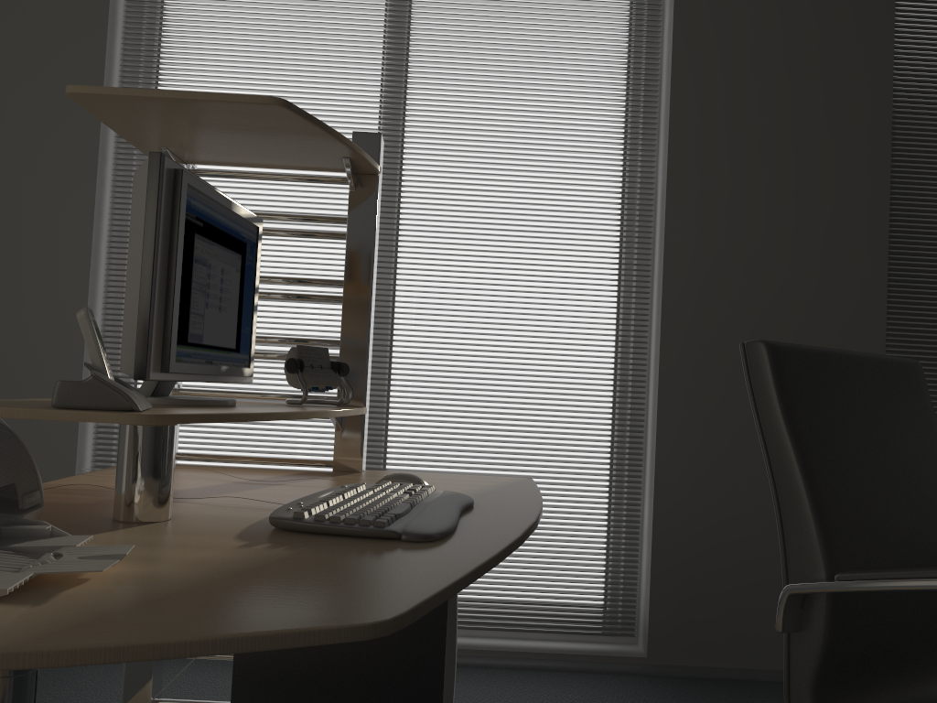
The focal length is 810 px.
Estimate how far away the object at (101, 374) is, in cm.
121.8
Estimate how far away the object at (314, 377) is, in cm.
187.4
